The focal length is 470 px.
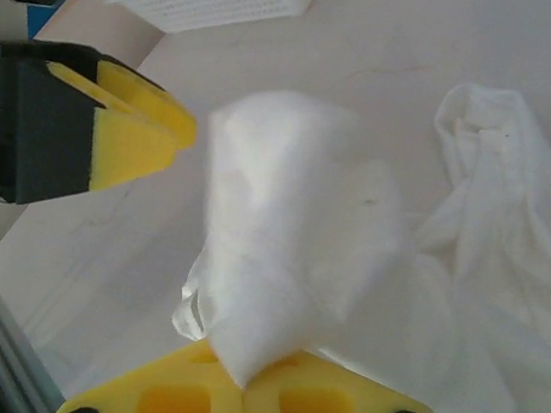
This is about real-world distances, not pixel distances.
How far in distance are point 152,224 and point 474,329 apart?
345 mm

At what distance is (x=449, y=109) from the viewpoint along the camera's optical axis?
1.146ft

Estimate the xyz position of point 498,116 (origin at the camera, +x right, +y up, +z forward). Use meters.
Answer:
(0.146, 0.059, 0.316)

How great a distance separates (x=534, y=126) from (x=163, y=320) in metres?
0.32

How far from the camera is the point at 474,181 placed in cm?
28.4

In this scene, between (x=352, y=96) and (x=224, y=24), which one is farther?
(x=224, y=24)

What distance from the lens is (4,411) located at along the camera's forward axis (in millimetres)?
443

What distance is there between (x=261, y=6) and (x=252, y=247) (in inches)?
20.67

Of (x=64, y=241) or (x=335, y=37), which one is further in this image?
(x=64, y=241)

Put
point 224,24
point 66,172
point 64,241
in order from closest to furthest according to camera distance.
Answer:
point 66,172 < point 64,241 < point 224,24

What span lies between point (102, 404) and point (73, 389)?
1.358 feet

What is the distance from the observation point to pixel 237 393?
0.228ft

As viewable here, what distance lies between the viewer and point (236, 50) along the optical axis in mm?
589

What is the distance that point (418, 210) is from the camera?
0.34m

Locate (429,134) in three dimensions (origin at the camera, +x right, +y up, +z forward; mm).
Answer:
(120, 57, 376)

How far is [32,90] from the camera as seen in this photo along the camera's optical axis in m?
0.17

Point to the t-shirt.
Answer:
(301, 225)

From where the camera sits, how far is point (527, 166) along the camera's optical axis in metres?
0.27
